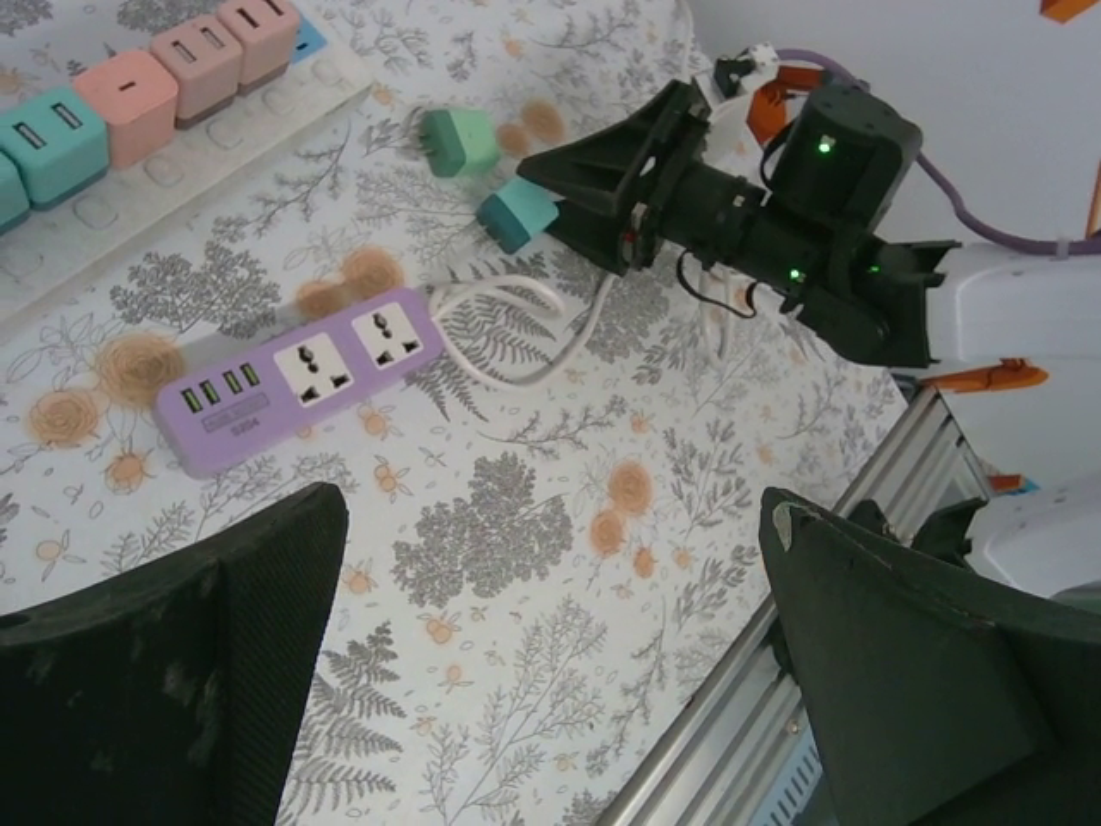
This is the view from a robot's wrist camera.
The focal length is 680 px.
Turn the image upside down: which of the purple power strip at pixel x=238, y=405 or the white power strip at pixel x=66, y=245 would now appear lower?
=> The white power strip.
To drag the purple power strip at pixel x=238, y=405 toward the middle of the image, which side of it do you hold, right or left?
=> Right.
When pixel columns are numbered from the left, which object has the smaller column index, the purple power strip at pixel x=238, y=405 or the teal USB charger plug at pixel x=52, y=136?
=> The teal USB charger plug.
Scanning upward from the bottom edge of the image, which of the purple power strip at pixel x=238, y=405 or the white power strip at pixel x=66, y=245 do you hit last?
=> The white power strip.
